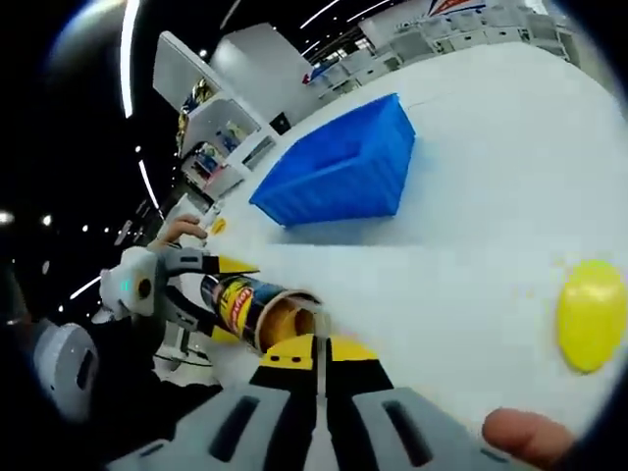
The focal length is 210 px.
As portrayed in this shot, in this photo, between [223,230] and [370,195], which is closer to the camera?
[370,195]

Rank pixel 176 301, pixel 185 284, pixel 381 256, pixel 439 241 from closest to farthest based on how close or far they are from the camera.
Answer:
pixel 439 241 → pixel 381 256 → pixel 176 301 → pixel 185 284

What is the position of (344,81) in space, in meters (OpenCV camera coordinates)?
(0.250, -1.904, 2.028)

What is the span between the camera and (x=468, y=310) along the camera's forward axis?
0.342 ft

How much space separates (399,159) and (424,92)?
0.320m

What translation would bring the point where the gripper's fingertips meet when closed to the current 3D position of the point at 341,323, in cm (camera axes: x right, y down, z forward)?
(0.3, 1.9, 3.7)

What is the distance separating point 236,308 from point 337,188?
0.144 meters

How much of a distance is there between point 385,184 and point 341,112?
0.629 m

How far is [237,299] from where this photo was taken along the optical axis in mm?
161

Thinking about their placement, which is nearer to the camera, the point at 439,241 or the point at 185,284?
the point at 439,241

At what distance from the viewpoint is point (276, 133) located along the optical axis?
1.219 metres

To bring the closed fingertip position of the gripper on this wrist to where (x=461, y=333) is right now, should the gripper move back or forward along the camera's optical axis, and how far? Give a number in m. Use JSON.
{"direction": "back", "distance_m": 0.029}

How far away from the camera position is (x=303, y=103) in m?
2.436

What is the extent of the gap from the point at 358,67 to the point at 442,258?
2670 mm

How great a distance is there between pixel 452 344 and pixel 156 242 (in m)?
0.341

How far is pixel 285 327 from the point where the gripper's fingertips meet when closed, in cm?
4.0

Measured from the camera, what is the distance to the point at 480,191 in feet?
0.477

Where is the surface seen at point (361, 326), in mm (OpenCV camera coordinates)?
(29, 72, 152)

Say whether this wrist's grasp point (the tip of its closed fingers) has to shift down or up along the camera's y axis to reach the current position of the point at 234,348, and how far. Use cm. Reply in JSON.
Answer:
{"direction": "down", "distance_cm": 10.0}

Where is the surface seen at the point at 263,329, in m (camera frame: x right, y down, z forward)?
(-0.043, 0.066, 0.131)

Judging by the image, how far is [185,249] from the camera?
0.218 metres

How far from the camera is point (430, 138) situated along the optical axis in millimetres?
240

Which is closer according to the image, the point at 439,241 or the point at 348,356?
the point at 348,356

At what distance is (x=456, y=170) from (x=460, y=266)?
113 millimetres

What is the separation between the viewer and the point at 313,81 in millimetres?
2167

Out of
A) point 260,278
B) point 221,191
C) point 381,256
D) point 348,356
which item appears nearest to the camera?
point 348,356

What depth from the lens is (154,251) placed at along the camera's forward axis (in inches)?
7.79
